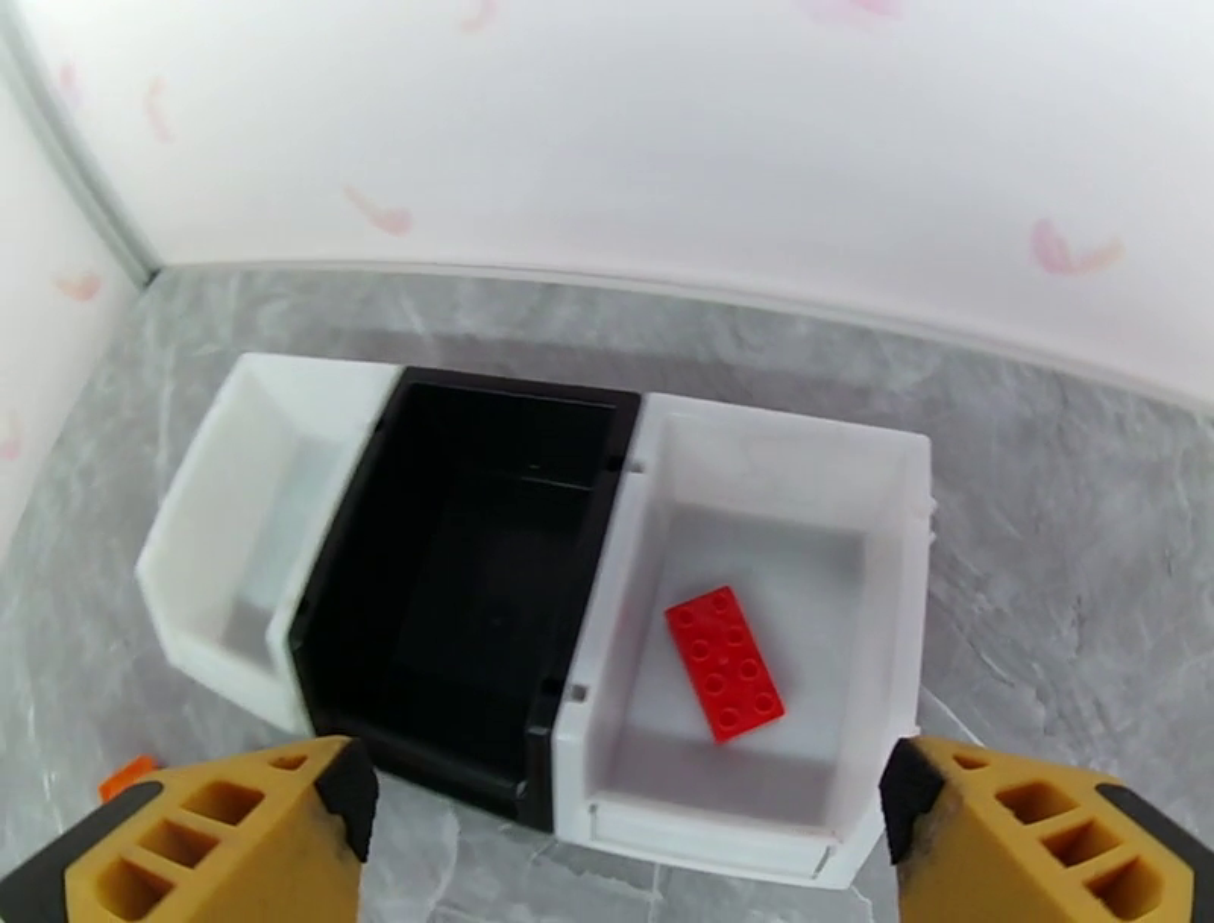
Suppose a life-size photo of the red brick located at x=726, y=662 is scaled to the real-world size of the black bin located at x=501, y=398. Does it get reduced?
no
If the red brick located at x=726, y=662 and the black bin located at x=501, y=398 were moved into a crowded drawer, which would need the smaller clear patch, the red brick located at x=726, y=662 or the black bin located at x=501, y=398?
the red brick
